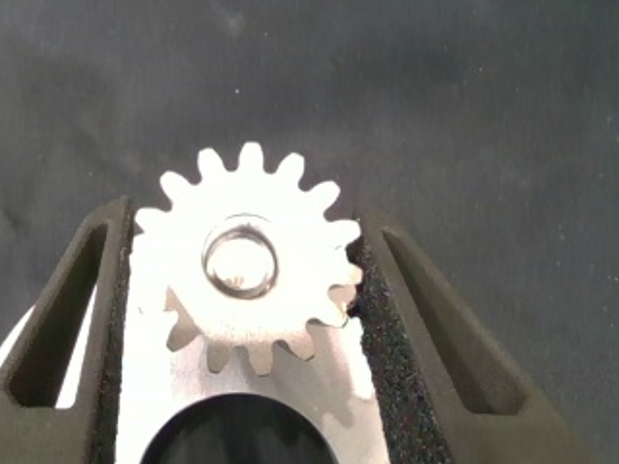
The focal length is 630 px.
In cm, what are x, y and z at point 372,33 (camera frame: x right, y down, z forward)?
(1.6, -5.5, 18.2)

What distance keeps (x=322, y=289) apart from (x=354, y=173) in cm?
6.8

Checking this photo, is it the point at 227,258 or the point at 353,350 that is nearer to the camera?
the point at 227,258

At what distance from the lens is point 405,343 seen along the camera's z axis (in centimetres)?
9.5

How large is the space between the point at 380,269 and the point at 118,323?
0.141 ft

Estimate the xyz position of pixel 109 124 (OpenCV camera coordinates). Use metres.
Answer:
(-0.054, -0.029, 0.163)

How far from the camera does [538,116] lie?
0.187m

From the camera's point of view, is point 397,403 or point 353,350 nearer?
point 397,403

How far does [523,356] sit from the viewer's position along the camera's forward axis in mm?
175

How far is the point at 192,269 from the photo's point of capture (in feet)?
0.356

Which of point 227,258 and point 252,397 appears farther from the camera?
point 252,397

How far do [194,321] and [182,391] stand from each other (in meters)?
0.052

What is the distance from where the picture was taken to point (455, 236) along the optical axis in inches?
6.96

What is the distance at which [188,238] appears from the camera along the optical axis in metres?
0.110

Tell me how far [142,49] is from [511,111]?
0.338ft

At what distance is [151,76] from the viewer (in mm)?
168

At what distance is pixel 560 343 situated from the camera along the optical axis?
178 millimetres

